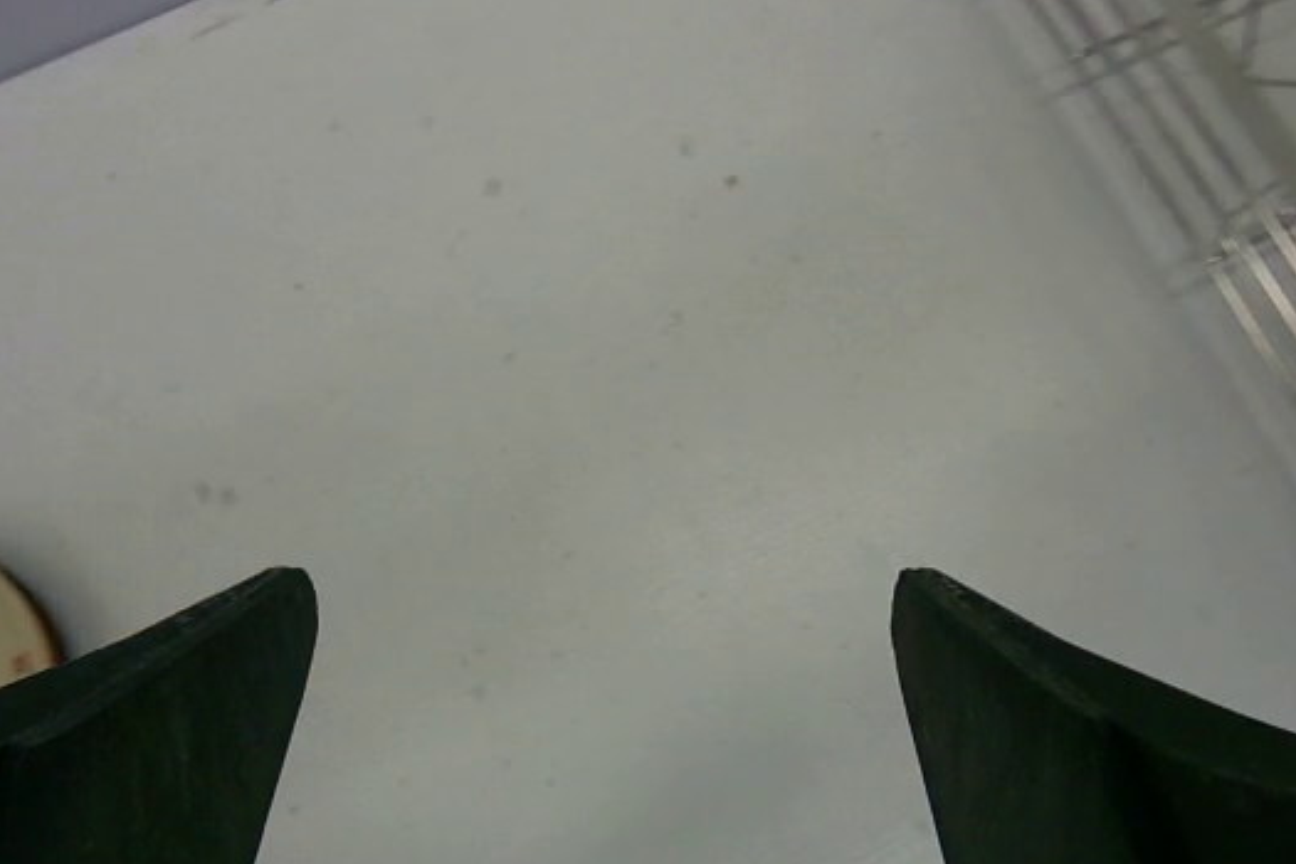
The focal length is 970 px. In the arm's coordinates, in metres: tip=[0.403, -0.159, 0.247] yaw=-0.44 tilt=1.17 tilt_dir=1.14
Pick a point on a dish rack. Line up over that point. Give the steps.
Dish rack: at (1131, 33)
Spot straight below the gripper: (631, 697)
Offset right in the picture ≈ 0.231 m
Offset up in the picture ≈ 0.296 m
Picture right, in the arm's axes = (cos(yaw), sin(yaw)) = (cos(-0.44), sin(-0.44)) = (0.905, -0.426)
Picture up, in the arm's axes = (-sin(yaw), cos(yaw)) = (0.426, 0.905)
Move = offset right · picture right + offset up · picture up = 0.231 · (0.905, -0.426) + 0.296 · (0.426, 0.905) = (0.335, 0.169) m
Target = tip + move = (0.403, -0.159) + (0.335, 0.169) = (0.738, 0.010) m
Length of the move = √(0.335² + 0.169²) = 0.375 m
Lined up to begin with (within 0.02 m)? 0.375 ≥ 0.02, so no
